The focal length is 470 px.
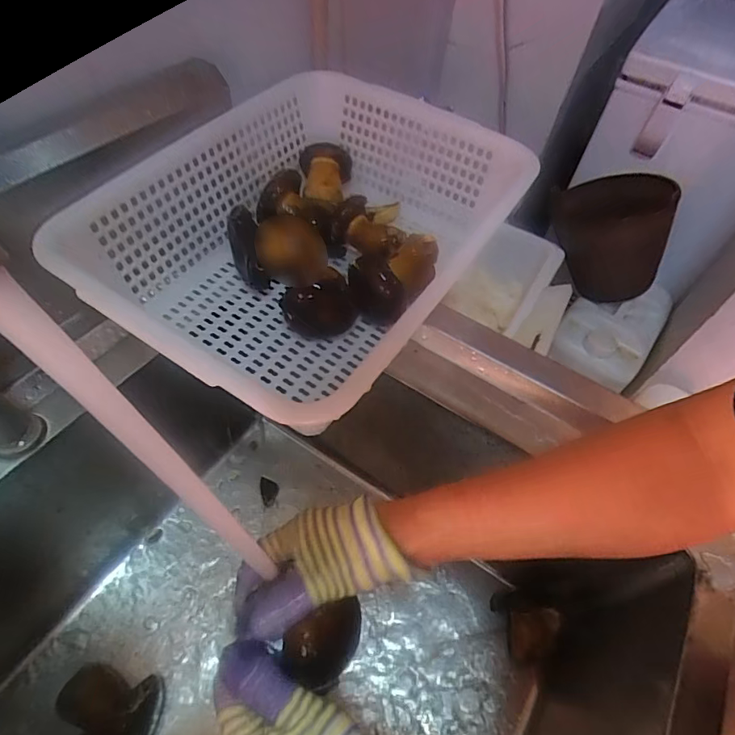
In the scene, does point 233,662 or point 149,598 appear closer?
point 233,662

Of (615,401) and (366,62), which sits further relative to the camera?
(366,62)

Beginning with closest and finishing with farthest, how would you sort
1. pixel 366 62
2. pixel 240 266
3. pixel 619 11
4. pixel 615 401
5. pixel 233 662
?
pixel 233 662
pixel 615 401
pixel 240 266
pixel 366 62
pixel 619 11

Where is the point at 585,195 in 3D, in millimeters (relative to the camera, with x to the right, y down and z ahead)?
(484, -380, 1032)

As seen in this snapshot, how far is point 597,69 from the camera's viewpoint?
109.2 centimetres

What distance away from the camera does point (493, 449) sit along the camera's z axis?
17.45 inches

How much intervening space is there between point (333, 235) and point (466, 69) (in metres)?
0.89

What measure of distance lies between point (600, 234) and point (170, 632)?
3.251 ft

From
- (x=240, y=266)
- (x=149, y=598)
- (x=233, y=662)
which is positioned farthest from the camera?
(x=149, y=598)

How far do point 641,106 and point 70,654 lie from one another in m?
1.29

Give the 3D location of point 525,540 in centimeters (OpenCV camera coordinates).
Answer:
(10.5, 11.5, 31.1)

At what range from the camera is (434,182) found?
1.732 feet

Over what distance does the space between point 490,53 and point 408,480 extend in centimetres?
106.4

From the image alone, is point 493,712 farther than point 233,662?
Yes

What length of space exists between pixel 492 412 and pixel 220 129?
34.0cm

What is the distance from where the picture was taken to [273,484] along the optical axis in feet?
2.10

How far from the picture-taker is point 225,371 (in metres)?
0.31

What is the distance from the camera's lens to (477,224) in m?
0.52

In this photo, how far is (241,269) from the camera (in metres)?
0.49

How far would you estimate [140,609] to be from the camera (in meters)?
0.54

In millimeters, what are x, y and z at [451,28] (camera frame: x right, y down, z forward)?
(161, -652, 896)

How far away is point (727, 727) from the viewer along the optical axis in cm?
30.9

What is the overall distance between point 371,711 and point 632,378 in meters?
0.87
